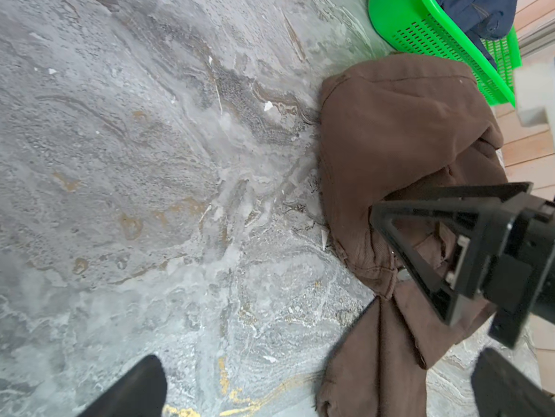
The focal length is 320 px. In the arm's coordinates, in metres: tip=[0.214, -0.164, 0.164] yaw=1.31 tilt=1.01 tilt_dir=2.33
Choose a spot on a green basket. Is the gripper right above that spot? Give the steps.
Green basket: at (410, 19)
Spot straight below the gripper: (161, 340)
Offset right in the picture ≈ 0.237 m
Offset up in the picture ≈ 0.355 m
Picture right, in the arm's axes = (cos(yaw), sin(yaw)) = (cos(1.31), sin(1.31)) = (0.258, 0.966)
Picture up, in the arm's axes = (-sin(yaw), cos(yaw)) = (-0.966, 0.258)
Move = offset right · picture right + offset up · picture up = 0.237 · (0.258, 0.966) + 0.355 · (-0.966, 0.258) = (-0.282, 0.321) m
Target = tip + move = (0.214, -0.164) + (-0.282, 0.321) = (-0.068, 0.157) m
Distance to move = √((-0.282)² + 0.321²) = 0.427 m
Lined up (within 0.02 m)? 0.427 ≥ 0.02, so no
